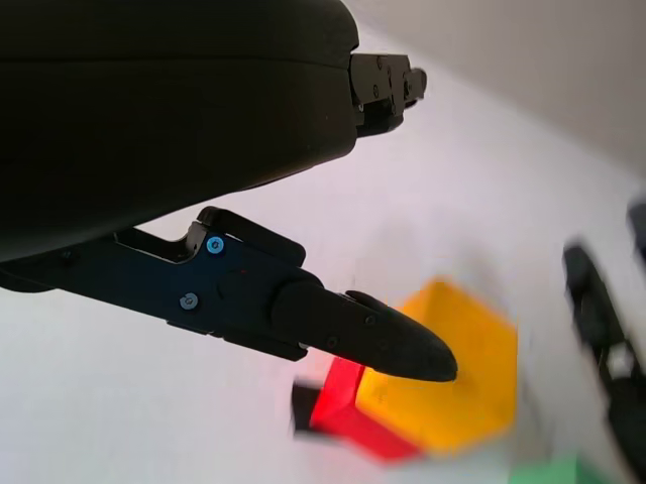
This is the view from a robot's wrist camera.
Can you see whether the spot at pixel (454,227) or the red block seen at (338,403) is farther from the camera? the spot at pixel (454,227)
